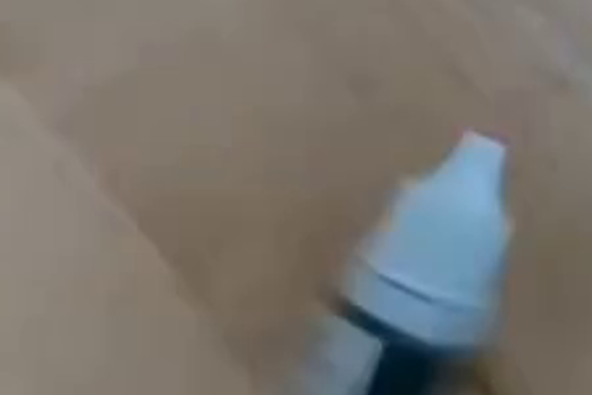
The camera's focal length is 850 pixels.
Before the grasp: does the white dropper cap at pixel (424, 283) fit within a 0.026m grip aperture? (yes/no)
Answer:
Yes
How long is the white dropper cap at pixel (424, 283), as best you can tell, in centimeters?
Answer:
2.7cm
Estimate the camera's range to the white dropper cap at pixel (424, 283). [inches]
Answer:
4.3in
